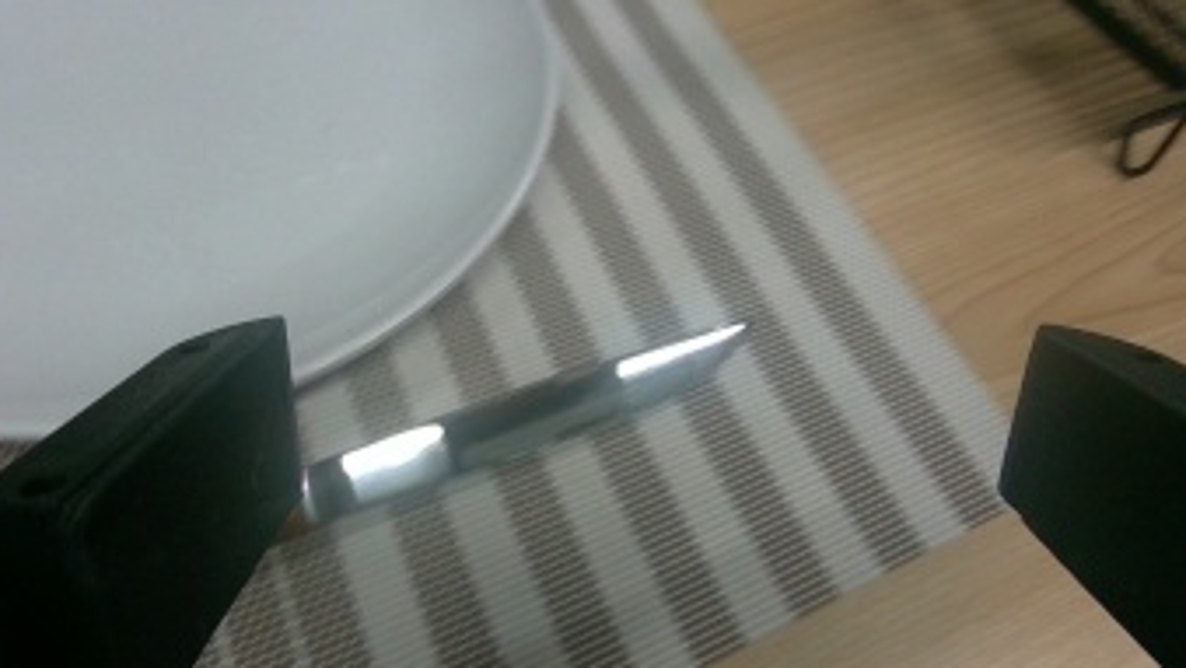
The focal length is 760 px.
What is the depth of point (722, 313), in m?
0.19
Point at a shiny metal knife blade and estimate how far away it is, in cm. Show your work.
Pixel: (519, 421)
Edges: (515, 393), (535, 449)
Span in pixels = sqrt((535 - 515)**2 + (449 - 393)**2) = 59 px
Actual span ~ 1.3 cm
Distance from the camera = focal length * actual span / span in pixels = 760 * 1.3 / 59 = 16.7 cm
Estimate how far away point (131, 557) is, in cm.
6.2
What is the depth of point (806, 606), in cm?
15.5
